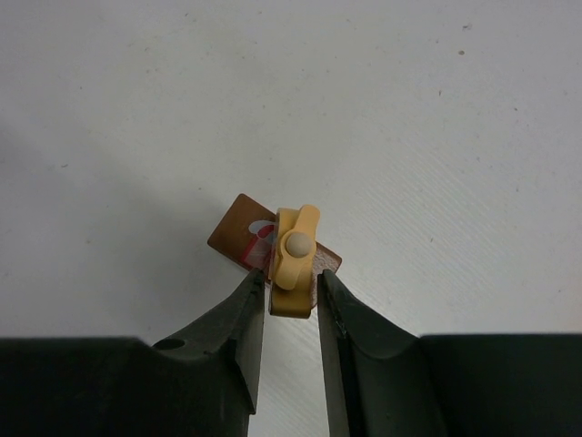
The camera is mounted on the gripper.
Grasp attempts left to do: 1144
Operator: how far is the dark brown flat block at pixel (237, 232) from the pale tan block at pixel (295, 250) in real life
Give it in centimeters.
Robot: 4.3 cm
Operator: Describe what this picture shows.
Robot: A black two-fingered gripper is positioned around a small tan object with a rounded knob, which sits over a flat brown piece with a red and white mark on a pale, speckled surface.
Operator: How far apart are pixel (447, 57) and pixel (49, 253) in real space, point to point, in centimeters?
Robot: 35.6 cm
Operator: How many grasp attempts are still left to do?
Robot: 1144 grasp attempts
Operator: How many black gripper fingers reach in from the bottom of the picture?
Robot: Two black gripper fingers reach in from the bottom.
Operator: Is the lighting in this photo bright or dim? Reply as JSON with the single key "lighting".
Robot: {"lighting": "dim"}
Operator: Find the distance between the dark brown flat block at pixel (237, 232) and the camera. Give it in centimeters.
Robot: 16.7 cm
Operator: The pale tan block at pixel (295, 250) is less than 27 cm from camera, true? Yes or no?
Robot: Yes
